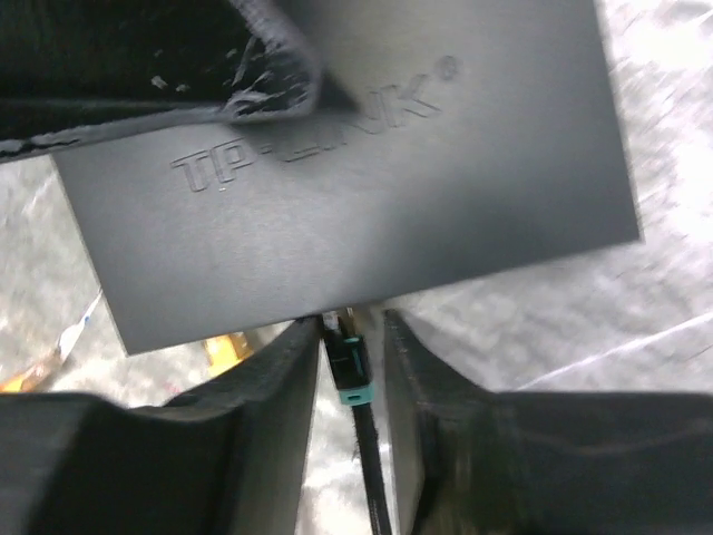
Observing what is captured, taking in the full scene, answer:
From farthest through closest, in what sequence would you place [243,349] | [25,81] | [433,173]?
[243,349] → [433,173] → [25,81]

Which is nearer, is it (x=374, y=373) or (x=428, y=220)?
(x=428, y=220)

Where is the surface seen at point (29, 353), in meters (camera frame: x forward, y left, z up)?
(0.189, 0.146, -0.039)

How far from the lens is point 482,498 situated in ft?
0.112

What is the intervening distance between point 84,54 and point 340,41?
0.199 feet

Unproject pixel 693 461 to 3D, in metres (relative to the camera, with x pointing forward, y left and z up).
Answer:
(0.031, -0.023, -0.014)

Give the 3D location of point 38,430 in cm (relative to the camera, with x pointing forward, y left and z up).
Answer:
(3.3, 2.5, -1.2)

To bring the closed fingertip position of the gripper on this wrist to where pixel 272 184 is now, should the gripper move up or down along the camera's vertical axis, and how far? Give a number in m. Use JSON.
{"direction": "up", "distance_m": 0.041}

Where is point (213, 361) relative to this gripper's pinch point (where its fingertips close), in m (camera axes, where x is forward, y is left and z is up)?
(0.006, 0.048, -0.016)

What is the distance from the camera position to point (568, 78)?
3.90 inches

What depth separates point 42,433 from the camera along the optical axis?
0.107ft

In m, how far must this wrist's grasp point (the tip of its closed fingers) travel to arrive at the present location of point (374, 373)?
0.025

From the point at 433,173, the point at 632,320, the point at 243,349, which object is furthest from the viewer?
the point at 243,349

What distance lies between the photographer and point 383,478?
0.165 meters

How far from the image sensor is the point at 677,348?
13.7 centimetres

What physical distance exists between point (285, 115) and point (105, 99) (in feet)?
0.164

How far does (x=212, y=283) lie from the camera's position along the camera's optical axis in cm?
13.3

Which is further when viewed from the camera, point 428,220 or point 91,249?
point 91,249

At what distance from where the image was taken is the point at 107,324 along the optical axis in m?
0.178

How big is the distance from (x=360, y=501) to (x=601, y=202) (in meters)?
0.140

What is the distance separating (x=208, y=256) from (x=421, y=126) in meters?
0.073

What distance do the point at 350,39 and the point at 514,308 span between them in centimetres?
9.5

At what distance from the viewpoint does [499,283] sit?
0.469 feet

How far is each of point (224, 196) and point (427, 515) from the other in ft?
0.323

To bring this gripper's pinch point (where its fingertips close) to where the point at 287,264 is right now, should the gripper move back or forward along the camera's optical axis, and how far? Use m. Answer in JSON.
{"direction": "back", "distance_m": 0.022}

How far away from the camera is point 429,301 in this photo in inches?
5.87

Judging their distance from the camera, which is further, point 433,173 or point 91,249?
point 91,249
